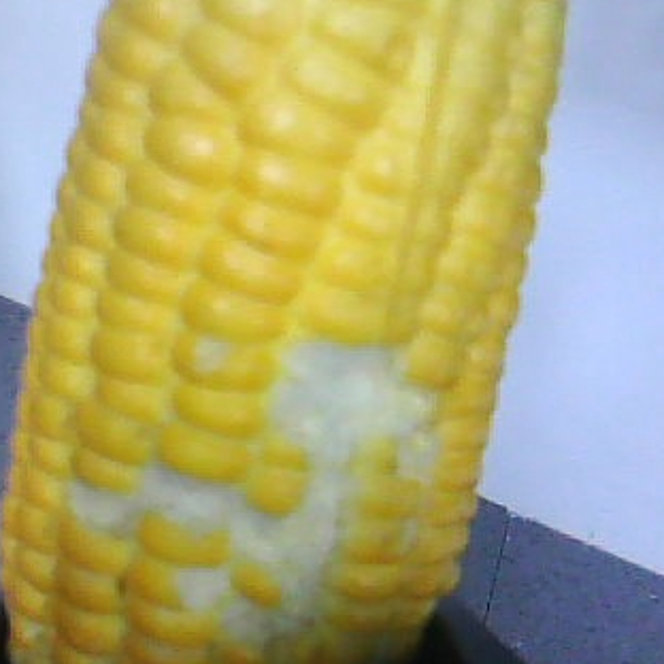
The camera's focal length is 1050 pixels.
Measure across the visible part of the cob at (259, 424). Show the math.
Real size ≈ 4.4 cm
Opposite edges: (24, 376), (478, 470)
Size in pixels = √((478 − 24)² + (470 − 376)²) = 464 px
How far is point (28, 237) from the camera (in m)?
0.601
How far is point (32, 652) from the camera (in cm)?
10.2
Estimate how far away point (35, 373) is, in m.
0.097
